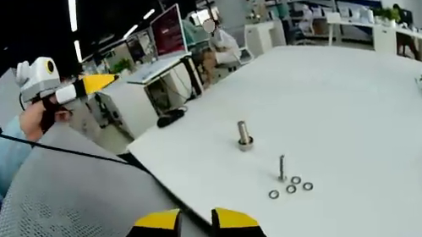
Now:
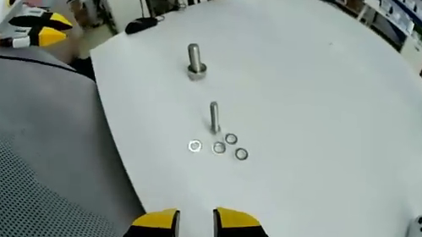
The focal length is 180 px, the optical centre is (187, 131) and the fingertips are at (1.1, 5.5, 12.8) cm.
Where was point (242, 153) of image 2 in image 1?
[308, 186]
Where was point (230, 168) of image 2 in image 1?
[303, 202]
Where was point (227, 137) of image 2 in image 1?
[292, 180]
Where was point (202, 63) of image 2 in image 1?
[249, 136]
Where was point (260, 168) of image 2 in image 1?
[326, 193]
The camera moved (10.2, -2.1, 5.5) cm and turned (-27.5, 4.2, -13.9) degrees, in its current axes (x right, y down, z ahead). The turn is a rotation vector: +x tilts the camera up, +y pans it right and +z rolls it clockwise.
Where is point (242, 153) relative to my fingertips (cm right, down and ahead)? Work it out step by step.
Same point in image 1: (308, 186)
Lens distortion: too large to triangulate
Depth ~ 23.6 cm
Right of the camera ~ 7.6 cm
Down from the camera ~ 3.1 cm
Offset = (right, down, depth) - fingertips = (7.6, 3.1, 23.6) - (1.1, 5.5, 12.8) = (6.5, -2.4, 10.8) cm
If I closed now, would that point be between the fingertips? no
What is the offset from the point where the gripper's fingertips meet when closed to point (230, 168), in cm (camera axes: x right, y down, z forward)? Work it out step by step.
Same point in image 1: (303, 202)
Lens distortion: too large to triangulate
Depth ~ 22.8 cm
Right of the camera ~ 5.7 cm
Down from the camera ~ 4.9 cm
Offset = (right, down, depth) - fingertips = (5.7, 4.9, 22.8) - (1.1, 5.5, 12.8) = (4.6, -0.6, 10.0) cm
If I closed now, would that point be between the fingertips? no
